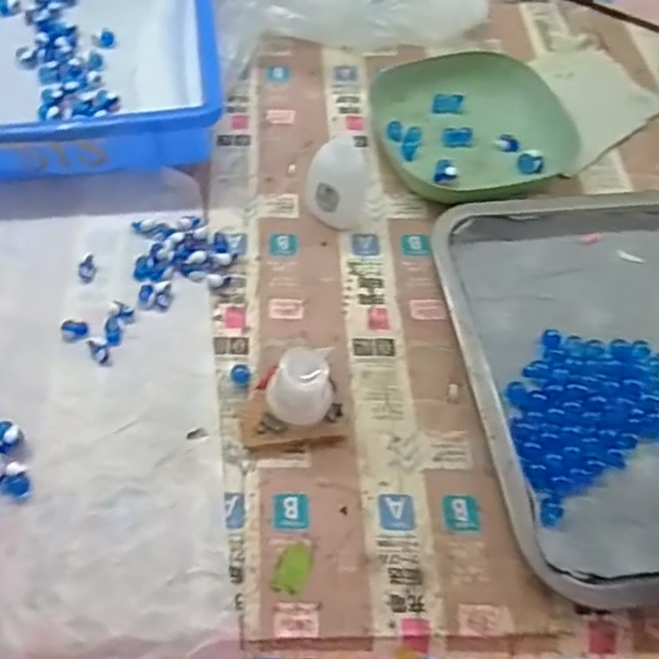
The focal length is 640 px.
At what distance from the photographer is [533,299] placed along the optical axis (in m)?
0.46

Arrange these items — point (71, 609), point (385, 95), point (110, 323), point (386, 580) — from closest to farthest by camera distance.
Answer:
point (71, 609) < point (386, 580) < point (110, 323) < point (385, 95)

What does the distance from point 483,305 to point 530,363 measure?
49 millimetres

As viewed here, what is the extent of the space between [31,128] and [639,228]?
438 mm

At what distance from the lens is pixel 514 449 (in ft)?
1.27

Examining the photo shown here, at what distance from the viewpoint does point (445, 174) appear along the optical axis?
0.50 metres

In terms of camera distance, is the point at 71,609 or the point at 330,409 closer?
the point at 71,609

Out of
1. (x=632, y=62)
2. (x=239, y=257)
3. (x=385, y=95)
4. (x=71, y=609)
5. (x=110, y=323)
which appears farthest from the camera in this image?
(x=632, y=62)

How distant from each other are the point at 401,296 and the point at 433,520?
15.0 cm

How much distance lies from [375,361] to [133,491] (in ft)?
0.56

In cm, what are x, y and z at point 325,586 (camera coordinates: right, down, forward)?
(-0.4, 13.7, 35.4)

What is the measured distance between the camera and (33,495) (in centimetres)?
35.4

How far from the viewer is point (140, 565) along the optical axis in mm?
342

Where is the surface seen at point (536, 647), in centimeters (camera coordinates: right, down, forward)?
(10.5, 16.3, 35.7)

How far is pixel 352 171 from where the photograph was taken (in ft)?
1.45

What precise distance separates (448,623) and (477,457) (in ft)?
0.31

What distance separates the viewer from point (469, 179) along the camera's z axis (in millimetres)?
507

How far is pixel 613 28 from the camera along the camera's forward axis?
2.062 feet

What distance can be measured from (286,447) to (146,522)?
3.62 inches

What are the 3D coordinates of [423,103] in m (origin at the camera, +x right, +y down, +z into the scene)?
(0.077, -0.189, 0.540)

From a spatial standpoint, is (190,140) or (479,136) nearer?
(190,140)

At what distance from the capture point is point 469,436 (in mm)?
406
